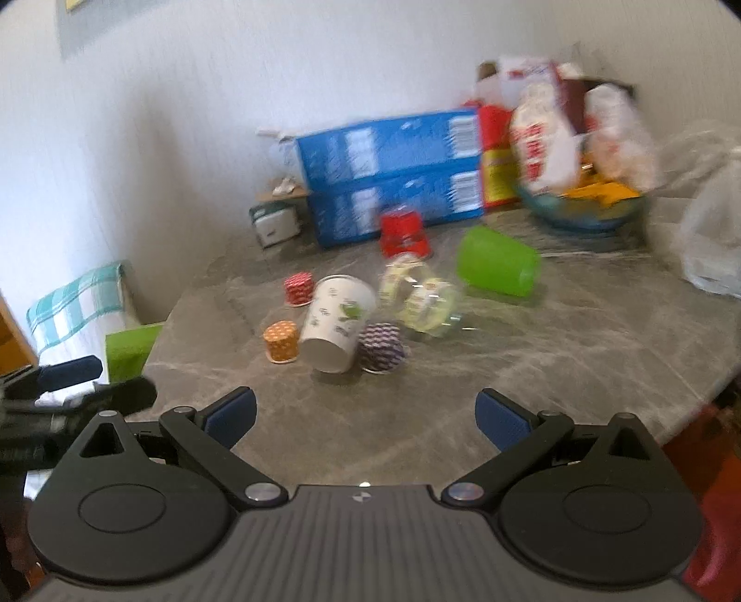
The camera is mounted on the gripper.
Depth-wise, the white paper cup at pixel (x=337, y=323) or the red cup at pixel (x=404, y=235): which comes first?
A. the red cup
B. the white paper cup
B. the white paper cup

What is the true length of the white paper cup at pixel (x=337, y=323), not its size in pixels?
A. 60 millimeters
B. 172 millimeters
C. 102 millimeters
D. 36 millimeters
C. 102 millimeters

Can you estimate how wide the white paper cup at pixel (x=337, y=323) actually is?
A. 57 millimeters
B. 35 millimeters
A. 57 millimeters

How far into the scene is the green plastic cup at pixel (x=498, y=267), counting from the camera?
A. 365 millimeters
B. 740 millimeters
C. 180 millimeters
A. 365 millimeters

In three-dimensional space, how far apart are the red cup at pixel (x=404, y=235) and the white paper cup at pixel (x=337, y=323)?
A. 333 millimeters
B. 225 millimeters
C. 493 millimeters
B. 225 millimeters

